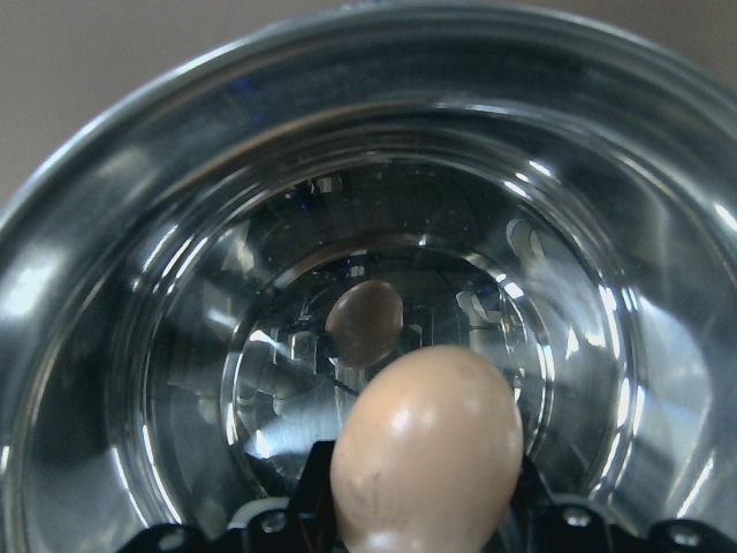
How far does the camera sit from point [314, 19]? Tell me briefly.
Point [314, 19] appears at a camera distance of 114 mm.
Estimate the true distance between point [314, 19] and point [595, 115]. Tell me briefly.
Point [314, 19] and point [595, 115] sit about 75 mm from each other.
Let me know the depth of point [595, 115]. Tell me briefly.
Looking through the camera, point [595, 115] is about 137 mm away.
